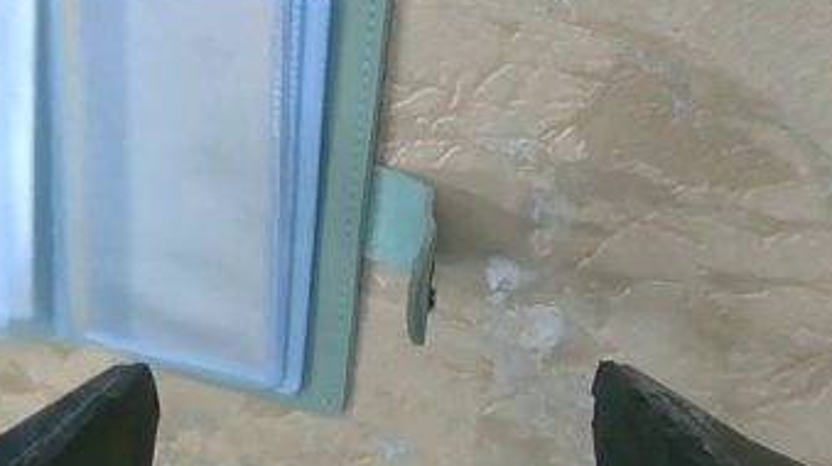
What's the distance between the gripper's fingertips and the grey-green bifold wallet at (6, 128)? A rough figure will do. About 5 inches from the grey-green bifold wallet at (6, 128).
